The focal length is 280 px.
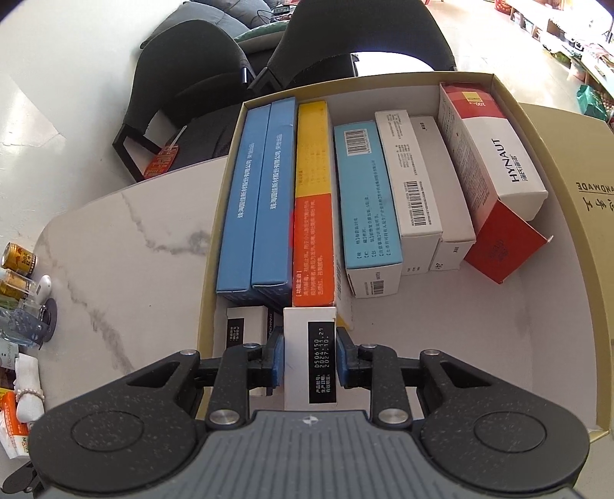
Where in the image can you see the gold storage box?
(552, 161)

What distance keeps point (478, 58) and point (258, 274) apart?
7.469ft

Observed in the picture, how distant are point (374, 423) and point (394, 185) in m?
0.17

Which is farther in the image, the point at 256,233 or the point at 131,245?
the point at 131,245

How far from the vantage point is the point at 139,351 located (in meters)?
0.30

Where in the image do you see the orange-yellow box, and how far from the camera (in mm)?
(313, 207), 188 mm

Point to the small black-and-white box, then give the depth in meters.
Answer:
[245,324], 0.178 meters

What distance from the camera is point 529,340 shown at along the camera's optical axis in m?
0.20

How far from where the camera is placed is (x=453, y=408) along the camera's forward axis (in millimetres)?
56

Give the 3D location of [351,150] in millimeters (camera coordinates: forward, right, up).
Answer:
(224, 35, 97)

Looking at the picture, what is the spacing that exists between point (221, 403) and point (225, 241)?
0.442 feet

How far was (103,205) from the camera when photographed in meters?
0.43

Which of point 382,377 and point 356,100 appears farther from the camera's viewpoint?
point 356,100

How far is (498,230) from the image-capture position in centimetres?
17.2

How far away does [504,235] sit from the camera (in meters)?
0.17

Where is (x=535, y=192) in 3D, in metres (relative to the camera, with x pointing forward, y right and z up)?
(0.143, 0.151, 0.049)

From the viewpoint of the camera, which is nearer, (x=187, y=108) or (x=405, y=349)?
(x=405, y=349)

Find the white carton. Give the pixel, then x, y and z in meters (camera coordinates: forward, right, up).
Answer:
(310, 358), at (0.123, 0.000, -0.041)

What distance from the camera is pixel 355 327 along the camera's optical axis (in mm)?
245

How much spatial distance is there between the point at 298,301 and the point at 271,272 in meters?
0.02

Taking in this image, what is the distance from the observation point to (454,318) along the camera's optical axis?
0.23 m
